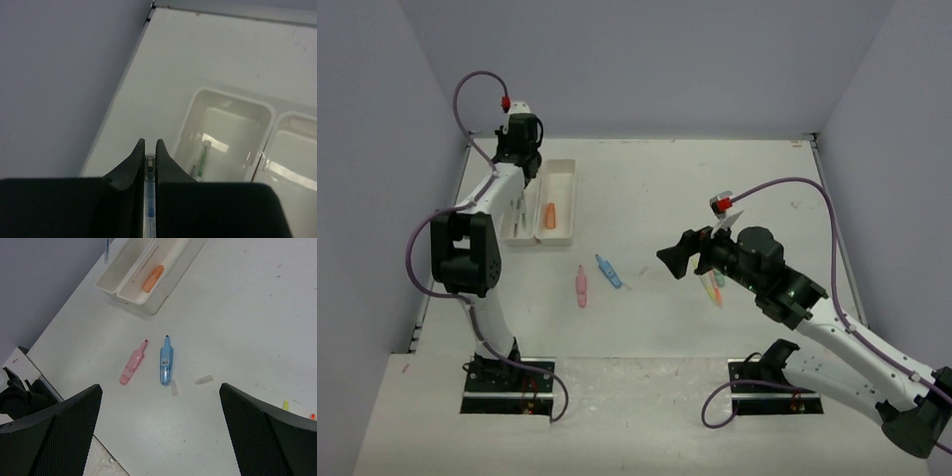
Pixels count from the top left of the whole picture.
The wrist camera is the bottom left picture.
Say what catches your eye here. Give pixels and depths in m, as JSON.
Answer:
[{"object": "pink marker", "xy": [131, 368], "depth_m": 0.450}]

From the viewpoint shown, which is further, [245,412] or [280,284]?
[280,284]

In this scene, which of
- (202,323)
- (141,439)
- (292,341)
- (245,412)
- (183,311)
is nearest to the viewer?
(245,412)

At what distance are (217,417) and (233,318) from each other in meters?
0.200

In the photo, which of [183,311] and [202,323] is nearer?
[202,323]

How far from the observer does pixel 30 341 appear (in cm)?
69.8

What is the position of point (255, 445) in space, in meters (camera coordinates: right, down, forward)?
(0.047, 0.043, 0.094)

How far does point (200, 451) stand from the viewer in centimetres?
33.6

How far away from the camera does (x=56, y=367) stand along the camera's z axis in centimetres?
57.3

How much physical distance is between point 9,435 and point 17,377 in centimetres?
47.9

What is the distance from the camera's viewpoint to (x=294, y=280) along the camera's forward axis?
1.261ft

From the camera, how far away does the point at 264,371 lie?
1.128 ft

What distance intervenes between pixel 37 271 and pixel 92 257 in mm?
193

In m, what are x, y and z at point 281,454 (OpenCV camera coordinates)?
(0.046, 0.037, 0.073)

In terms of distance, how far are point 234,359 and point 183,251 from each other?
0.283m

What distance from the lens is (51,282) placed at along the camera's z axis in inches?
26.12

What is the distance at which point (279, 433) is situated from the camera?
74 millimetres

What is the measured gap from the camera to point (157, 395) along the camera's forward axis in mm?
410
